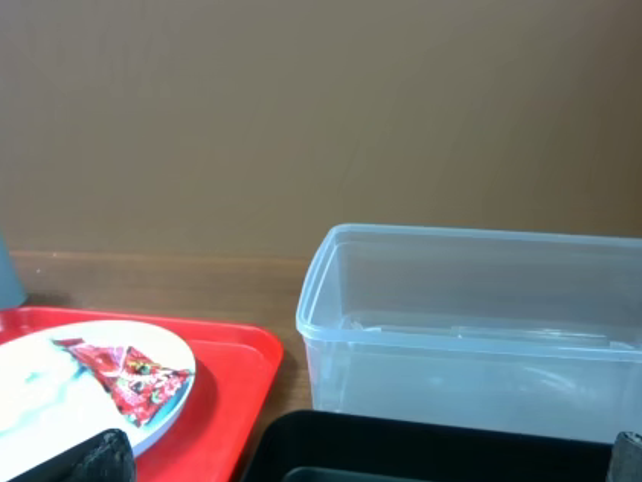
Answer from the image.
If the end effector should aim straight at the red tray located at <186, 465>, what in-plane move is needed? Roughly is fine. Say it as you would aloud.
five inches left, seven inches down
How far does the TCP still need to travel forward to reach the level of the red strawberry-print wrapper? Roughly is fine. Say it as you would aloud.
nine inches
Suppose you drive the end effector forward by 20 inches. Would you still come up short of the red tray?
nope
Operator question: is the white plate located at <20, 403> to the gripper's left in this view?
yep
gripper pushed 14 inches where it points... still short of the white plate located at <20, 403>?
nope
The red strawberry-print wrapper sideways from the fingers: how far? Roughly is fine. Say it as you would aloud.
seven inches left
